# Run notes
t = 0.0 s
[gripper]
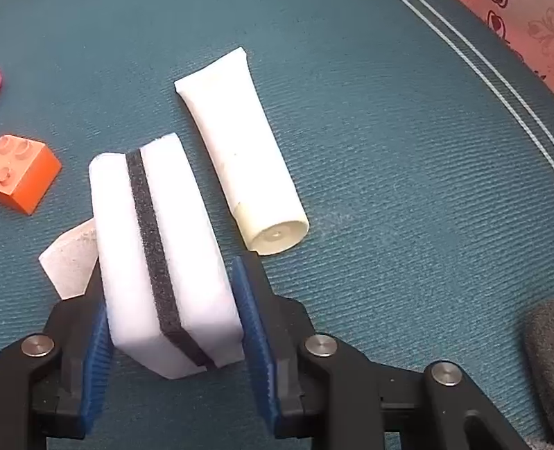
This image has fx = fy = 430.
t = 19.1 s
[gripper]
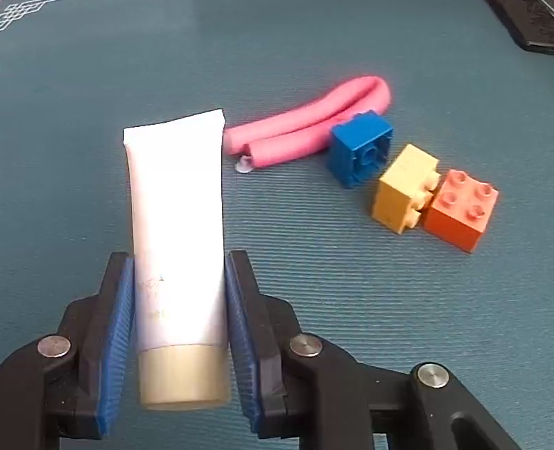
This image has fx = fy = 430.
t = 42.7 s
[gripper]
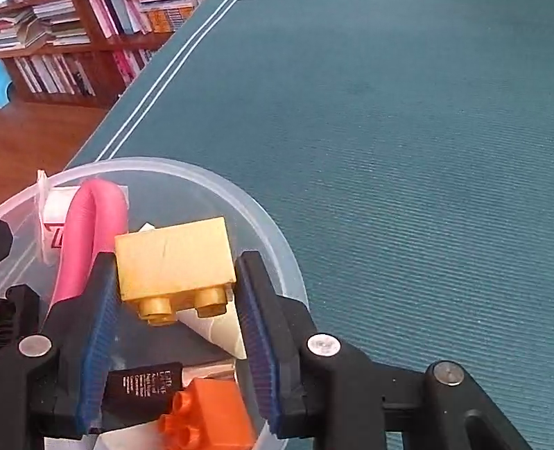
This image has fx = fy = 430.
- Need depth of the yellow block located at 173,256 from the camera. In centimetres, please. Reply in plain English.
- Estimated at 11.0 centimetres.
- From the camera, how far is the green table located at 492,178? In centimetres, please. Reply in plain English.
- Approximately 22.0 centimetres.
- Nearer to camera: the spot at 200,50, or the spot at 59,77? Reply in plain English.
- That would be the spot at 200,50.
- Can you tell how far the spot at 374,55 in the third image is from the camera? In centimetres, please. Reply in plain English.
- Looks like 30.8 centimetres.
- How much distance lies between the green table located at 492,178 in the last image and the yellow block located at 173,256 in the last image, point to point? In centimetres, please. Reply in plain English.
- I'd say 18.9 centimetres.
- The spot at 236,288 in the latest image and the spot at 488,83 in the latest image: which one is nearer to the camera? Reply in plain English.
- The spot at 236,288 in the latest image is nearer.
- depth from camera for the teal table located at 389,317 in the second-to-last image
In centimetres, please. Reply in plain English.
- About 19.5 centimetres.
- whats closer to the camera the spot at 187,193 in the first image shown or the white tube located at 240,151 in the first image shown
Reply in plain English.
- Going with the spot at 187,193 in the first image shown.
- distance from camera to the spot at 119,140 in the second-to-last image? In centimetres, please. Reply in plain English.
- 27.2 centimetres or so.
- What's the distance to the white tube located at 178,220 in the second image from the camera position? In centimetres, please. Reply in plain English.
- 11.4 centimetres.
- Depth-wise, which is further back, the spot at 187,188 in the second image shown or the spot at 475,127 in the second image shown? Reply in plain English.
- The spot at 475,127 in the second image shown is further away.
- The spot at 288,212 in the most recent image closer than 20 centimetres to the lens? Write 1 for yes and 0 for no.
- 0
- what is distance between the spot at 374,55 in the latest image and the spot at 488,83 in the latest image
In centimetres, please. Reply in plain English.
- That's roughly 9.4 centimetres.
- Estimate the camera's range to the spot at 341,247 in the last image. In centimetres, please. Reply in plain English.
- It's roughly 21.6 centimetres from the lens.
